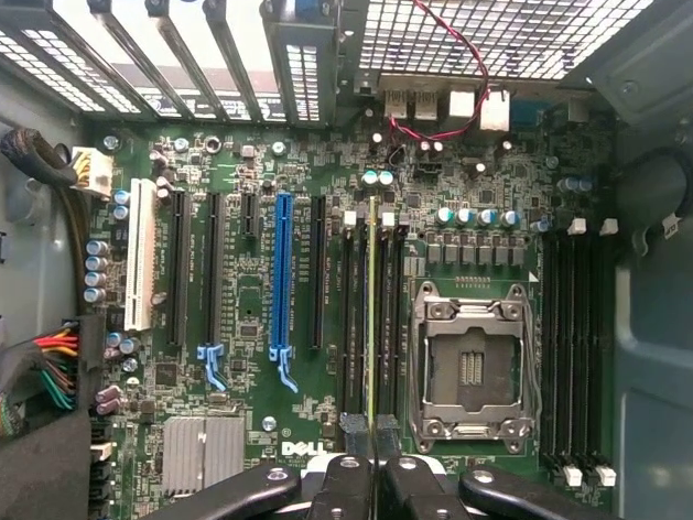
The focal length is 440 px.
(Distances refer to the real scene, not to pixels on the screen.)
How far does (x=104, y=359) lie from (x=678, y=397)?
314mm

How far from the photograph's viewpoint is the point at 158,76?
20.7 cm

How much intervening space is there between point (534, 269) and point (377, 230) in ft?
0.34

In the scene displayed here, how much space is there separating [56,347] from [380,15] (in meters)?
0.22

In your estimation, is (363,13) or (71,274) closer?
(363,13)

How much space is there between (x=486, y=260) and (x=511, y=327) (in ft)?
0.14

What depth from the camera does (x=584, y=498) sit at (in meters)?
0.27

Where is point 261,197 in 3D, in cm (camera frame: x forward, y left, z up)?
(26.4, 5.1, 3.8)

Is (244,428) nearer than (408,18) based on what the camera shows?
No

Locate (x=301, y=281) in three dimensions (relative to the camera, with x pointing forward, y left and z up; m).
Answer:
(0.263, 0.027, -0.013)

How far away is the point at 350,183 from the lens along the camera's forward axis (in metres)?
0.27

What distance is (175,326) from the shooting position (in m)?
0.25

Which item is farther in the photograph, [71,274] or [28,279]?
[71,274]

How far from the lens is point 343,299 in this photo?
262 millimetres

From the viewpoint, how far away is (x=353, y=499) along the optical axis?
90mm

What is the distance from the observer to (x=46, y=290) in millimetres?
232

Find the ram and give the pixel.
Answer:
[371, 316]

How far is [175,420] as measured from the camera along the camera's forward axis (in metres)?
0.25
